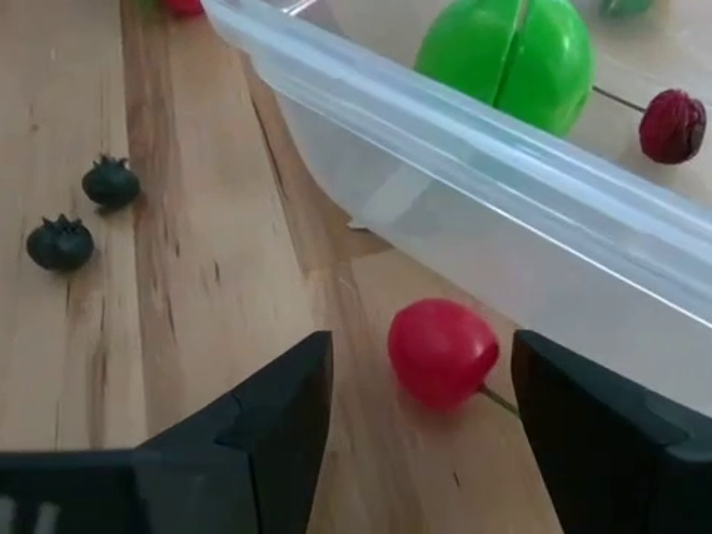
> Which direction should the gripper move sideways to line up with the small red fruit located at (672, 128)?
right
> right or left: where does the red cherry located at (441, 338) have to go to get to the small red fruit located at (672, 128)?
right
> In the image, is the small red fruit located at (672, 128) down or up with respect to the red cherry?
up
